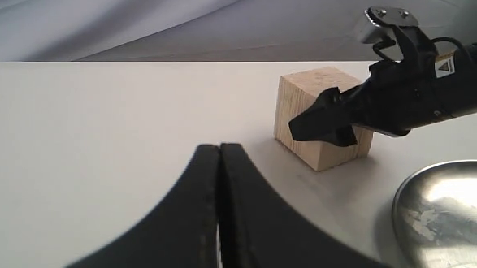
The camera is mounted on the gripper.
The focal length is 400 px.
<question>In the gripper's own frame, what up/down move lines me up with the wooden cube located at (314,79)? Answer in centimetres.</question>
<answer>7.8 centimetres down</answer>
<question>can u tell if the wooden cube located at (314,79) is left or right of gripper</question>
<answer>Right</answer>
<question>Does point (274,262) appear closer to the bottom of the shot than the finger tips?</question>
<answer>Yes</answer>
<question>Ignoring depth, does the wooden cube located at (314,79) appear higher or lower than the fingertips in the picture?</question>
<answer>Higher</answer>
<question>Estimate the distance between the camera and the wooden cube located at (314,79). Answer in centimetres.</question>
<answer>43.5 centimetres</answer>
